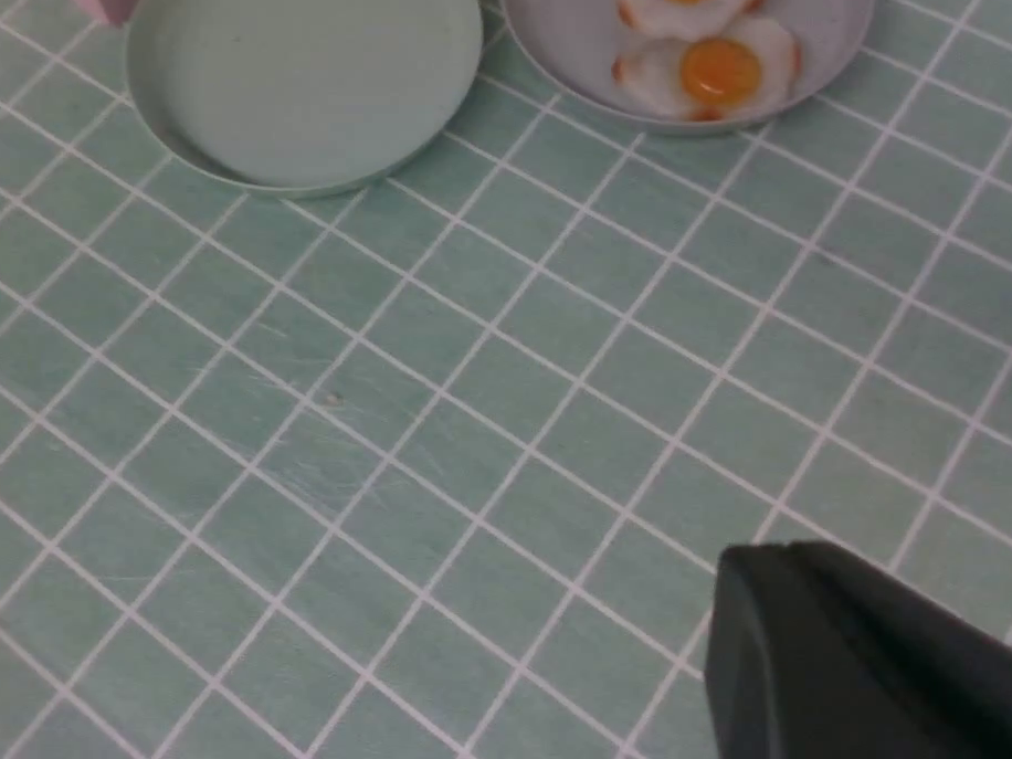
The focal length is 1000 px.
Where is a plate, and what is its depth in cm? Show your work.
Pixel: (302, 61)
Opposite edges: (126, 80), (472, 80)
Size in pixels = 472 - 126 = 346 px
True size: about 18.4 cm
Distance from the camera = focal length * true size / size in pixels = 1000 * 18.4 / 346 = 53.2 cm
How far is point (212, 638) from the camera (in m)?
0.426
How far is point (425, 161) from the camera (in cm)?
51.8
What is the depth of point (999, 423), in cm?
43.5
